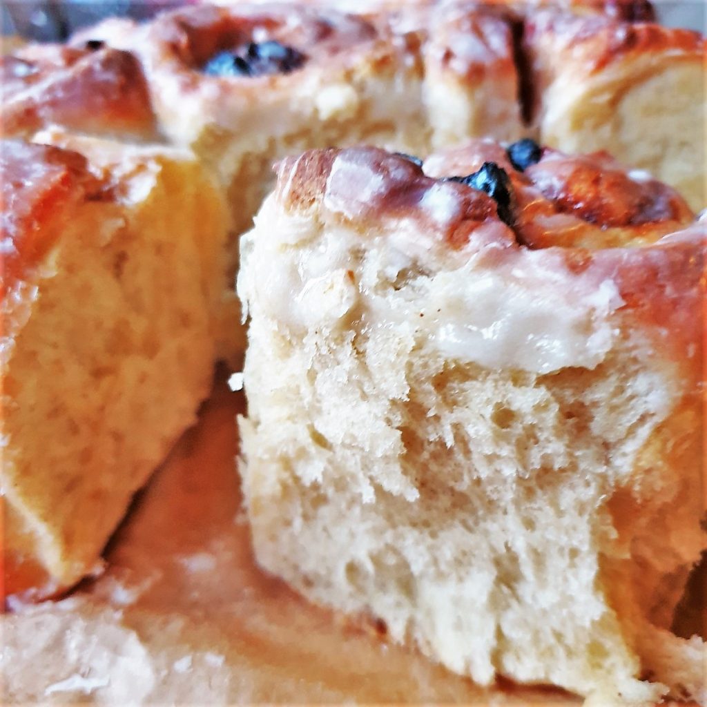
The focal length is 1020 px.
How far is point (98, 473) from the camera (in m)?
0.15
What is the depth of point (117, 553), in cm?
14.6
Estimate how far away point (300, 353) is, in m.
0.12
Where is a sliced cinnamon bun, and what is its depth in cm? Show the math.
Position in the image: (484, 407)
Edge pixels: (374, 148), (603, 700)
Apparent span = √((603 − 374)² + (700 − 148)²) = 598 px
Real span ≈ 7.0 cm
Distance from the camera = focal length × real span / apparent span = 1020 × 7.0 / 598 = 11.9 cm
